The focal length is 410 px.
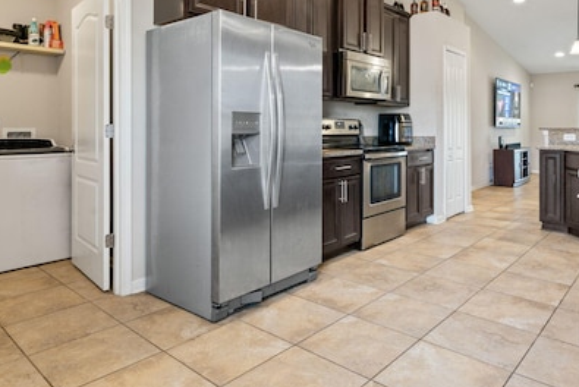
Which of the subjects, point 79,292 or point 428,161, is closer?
point 79,292

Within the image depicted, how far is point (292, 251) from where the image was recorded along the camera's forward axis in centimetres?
299

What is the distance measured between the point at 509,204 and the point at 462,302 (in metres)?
4.18

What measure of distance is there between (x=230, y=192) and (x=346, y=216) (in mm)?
1472

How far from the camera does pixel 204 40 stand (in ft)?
8.06

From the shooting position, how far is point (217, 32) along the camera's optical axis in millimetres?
2378

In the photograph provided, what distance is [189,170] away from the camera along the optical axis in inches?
105

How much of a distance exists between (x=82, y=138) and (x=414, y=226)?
11.5 ft

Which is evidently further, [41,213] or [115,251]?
[41,213]

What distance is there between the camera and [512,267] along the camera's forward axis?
11.0 feet

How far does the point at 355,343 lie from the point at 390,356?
212 millimetres

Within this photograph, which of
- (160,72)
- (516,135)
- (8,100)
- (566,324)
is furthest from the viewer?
(516,135)

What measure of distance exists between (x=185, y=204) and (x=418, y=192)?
2913 millimetres

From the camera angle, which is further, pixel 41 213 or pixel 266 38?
pixel 41 213

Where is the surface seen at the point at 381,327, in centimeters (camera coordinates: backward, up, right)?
(-244, -76, 54)

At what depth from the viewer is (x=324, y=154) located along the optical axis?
3447 mm

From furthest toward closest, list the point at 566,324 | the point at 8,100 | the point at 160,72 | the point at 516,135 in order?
the point at 516,135 → the point at 8,100 → the point at 160,72 → the point at 566,324

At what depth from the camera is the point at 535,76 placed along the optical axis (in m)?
11.2

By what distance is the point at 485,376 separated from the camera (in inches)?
76.3

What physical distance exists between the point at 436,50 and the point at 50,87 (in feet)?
14.3

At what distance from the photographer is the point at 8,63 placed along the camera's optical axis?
4.18m

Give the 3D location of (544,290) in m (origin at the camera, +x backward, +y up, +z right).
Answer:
(-2.87, -0.69, 1.82)

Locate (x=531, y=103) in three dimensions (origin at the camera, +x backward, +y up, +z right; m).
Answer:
(-11.26, 2.64, 7.11)
